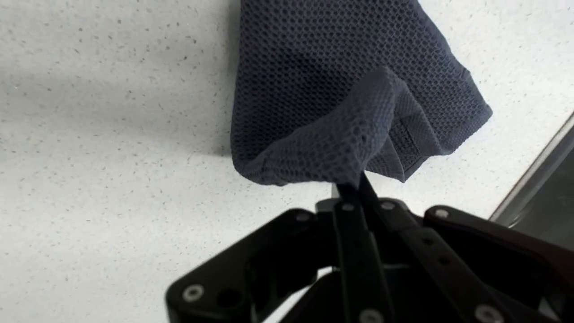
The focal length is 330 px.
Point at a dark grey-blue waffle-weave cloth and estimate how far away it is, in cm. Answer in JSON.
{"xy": [328, 46], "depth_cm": 24.4}
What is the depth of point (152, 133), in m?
0.279
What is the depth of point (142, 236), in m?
0.343
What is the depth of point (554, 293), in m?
0.091
